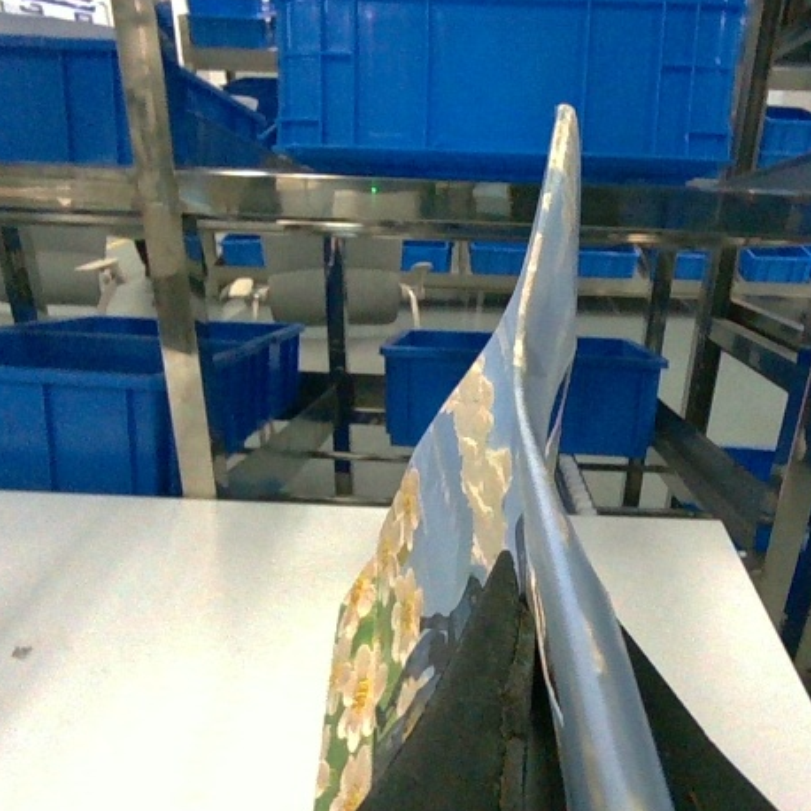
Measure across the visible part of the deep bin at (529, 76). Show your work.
True span: about 40.0 cm
Edges: (280, 76), (733, 76)
Apparent span = 733 - 280 = 453 px
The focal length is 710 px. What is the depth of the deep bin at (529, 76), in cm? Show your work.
Distance = focal length * true span / apparent span = 710 * 40.0 / 453 = 62.7 cm
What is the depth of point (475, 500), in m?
0.131
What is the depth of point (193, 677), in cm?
55.0
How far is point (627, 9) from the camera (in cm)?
59.9
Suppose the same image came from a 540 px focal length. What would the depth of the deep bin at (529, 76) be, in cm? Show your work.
Distance = focal length * true span / apparent span = 540 * 40.0 / 453 = 47.7 cm
